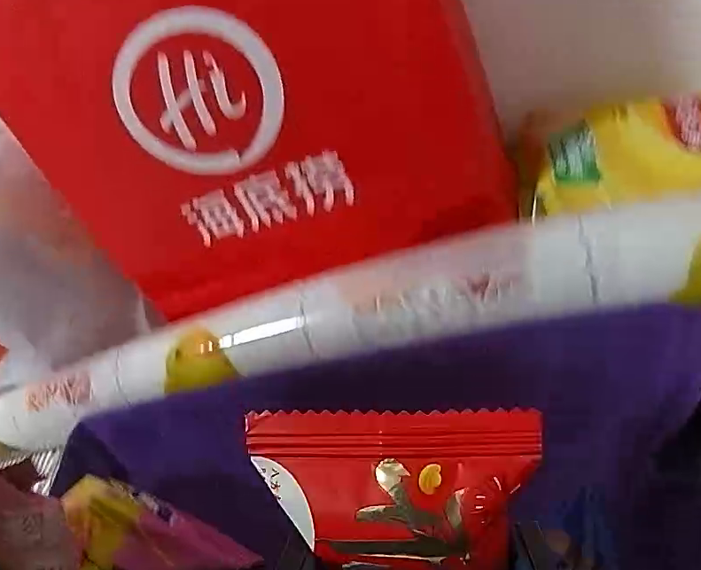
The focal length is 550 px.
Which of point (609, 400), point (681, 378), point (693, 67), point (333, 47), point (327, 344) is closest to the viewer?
point (681, 378)

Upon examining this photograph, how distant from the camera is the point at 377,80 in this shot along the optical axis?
0.217 metres

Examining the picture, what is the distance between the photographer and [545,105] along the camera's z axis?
0.322m

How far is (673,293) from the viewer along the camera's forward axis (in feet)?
0.612

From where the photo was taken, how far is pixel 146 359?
27.7cm

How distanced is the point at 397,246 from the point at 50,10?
21.1cm

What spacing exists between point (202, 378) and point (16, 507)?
0.150 meters

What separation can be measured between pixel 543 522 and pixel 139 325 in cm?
29.7

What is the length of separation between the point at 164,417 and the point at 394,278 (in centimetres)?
14.5

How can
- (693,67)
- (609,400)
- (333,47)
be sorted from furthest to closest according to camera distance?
(693,67)
(333,47)
(609,400)

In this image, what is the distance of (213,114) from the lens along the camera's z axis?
0.236 metres

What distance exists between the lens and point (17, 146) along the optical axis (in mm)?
317

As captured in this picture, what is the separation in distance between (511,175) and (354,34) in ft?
0.368

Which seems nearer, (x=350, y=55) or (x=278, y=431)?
(x=278, y=431)

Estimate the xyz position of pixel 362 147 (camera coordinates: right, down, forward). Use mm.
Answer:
(4, -61, 238)

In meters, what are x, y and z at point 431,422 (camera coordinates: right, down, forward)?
(0.015, 0.025, 0.096)

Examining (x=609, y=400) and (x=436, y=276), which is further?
(x=436, y=276)

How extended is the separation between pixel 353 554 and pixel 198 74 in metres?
0.206

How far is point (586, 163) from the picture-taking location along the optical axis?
25.6 centimetres

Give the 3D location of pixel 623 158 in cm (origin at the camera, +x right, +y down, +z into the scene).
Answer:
(13.4, -7.0, 24.9)

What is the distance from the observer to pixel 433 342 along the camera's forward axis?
223 mm

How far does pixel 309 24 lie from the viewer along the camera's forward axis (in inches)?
8.02

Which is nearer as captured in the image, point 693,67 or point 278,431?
point 278,431
